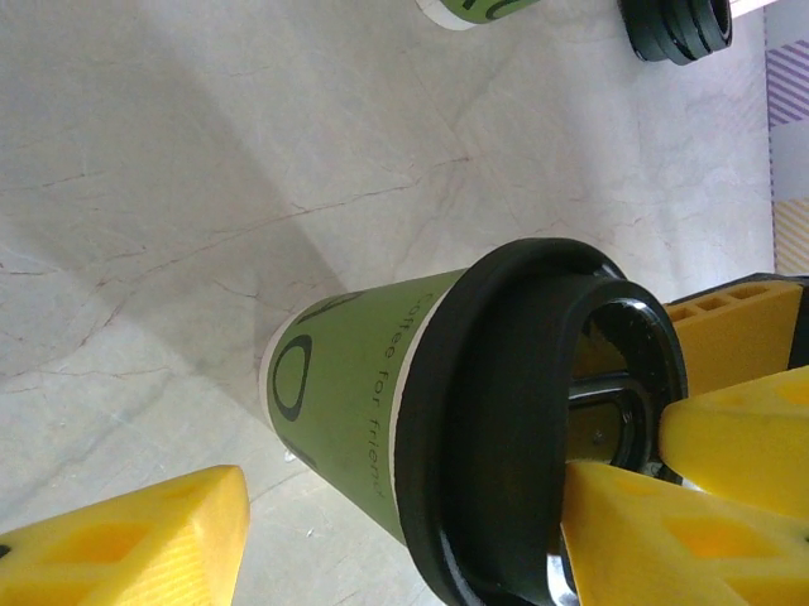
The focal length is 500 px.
The green-banded paper cup located at (439, 397) sits 19 millimeters from the gripper's fingertips.
